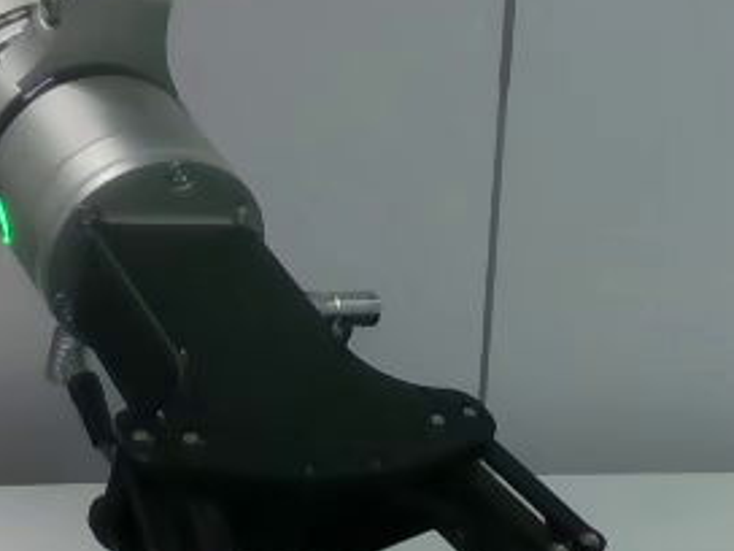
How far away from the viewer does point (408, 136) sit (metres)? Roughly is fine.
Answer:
About 0.81 metres.
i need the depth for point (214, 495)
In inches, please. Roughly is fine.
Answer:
About 14 inches.
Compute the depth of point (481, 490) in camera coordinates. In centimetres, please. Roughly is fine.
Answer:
About 37 centimetres.
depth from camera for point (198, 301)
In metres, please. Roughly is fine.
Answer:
About 0.40 metres.
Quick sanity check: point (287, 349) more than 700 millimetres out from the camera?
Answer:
No.
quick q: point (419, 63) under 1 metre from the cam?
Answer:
Yes.
